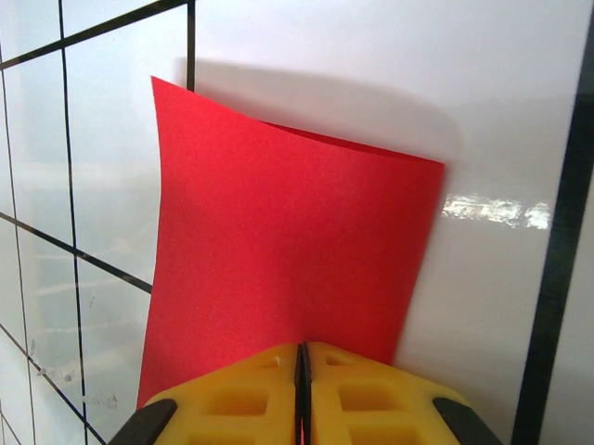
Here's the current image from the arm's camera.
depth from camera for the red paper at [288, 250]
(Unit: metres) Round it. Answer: Its depth is about 0.09 metres.
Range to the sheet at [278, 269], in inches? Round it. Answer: It's roughly 4 inches from the lens.
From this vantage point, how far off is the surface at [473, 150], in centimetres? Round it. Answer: It's about 7 centimetres away.
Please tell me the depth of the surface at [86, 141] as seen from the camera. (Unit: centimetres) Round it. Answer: About 16 centimetres.
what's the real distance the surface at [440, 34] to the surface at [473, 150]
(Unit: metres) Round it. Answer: Around 0.02 metres, point to point.
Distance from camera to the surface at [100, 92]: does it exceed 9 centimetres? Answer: yep
